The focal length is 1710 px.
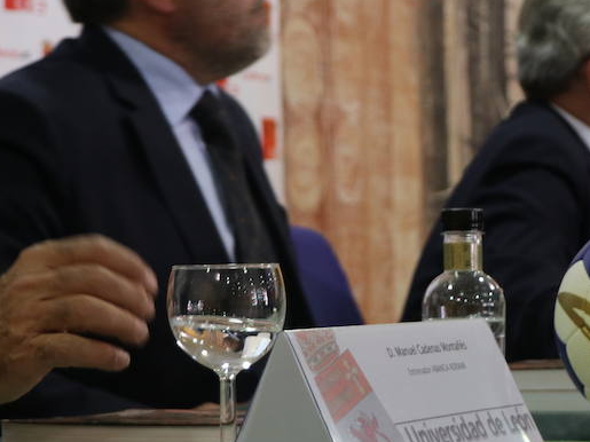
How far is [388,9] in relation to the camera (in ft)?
17.8

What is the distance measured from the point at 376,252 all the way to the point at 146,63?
2.75m

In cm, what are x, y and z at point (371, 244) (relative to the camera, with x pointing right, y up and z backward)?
(24, -7, -535)

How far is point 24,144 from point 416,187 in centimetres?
332

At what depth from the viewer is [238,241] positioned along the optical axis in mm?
2514

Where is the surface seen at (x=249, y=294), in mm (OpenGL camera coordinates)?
(-33, -54, -1271)

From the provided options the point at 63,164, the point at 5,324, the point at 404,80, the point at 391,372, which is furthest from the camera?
the point at 404,80

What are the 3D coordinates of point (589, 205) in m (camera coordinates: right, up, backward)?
(0.51, 0.03, -2.97)

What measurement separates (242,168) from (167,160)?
0.19 metres

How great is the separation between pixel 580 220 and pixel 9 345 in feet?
5.76

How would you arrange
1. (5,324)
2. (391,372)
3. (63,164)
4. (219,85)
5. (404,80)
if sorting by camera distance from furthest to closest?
(404,80) → (219,85) → (63,164) → (5,324) → (391,372)

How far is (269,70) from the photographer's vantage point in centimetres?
478

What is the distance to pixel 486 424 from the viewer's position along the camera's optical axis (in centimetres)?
114

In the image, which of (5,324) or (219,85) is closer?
(5,324)

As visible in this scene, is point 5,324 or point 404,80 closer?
point 5,324

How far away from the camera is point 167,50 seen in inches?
108

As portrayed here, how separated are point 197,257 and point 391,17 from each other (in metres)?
3.10

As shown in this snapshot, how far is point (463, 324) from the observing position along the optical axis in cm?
119

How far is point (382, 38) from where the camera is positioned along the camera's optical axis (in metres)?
5.39

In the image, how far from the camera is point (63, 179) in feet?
7.69

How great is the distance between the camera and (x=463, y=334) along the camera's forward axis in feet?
3.88

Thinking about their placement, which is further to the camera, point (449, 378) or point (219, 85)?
point (219, 85)

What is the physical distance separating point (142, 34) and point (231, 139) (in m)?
0.24
